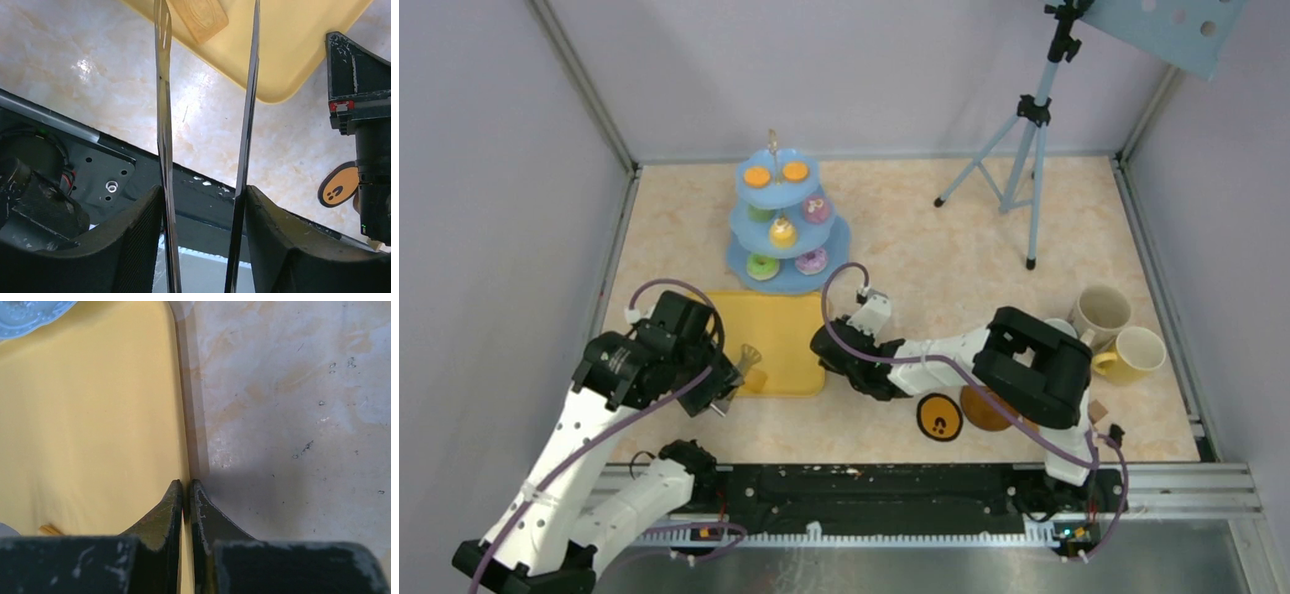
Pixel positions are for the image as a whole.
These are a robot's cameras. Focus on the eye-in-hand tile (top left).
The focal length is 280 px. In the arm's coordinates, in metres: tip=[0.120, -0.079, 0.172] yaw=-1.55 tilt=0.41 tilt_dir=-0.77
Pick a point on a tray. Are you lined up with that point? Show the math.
Tray: pixel (287, 45)
Where the gripper would land: (154, 88)
Offset right in the picture ≈ 0.141 m
Offset up in the picture ≈ 0.034 m
Picture right, in the arm's axes = (cos(yaw), sin(yaw)) = (cos(-1.55), sin(-1.55)) = (0.021, -1.000)
Picture up, in the arm's axes = (-sin(yaw), cos(yaw)) = (1.000, 0.021)
Move = offset right × picture right + offset up × picture up = 0.141 × (0.021, -1.000) + 0.034 × (1.000, 0.021) = (0.037, -0.140) m
Goal = tip + move = (0.120, -0.079) + (0.037, -0.140) = (0.157, -0.219) m
Distance to move = √(0.037² + (-0.140)²) = 0.145 m
Lined up (within 0.02 m)? 0.145 ≥ 0.02, so no
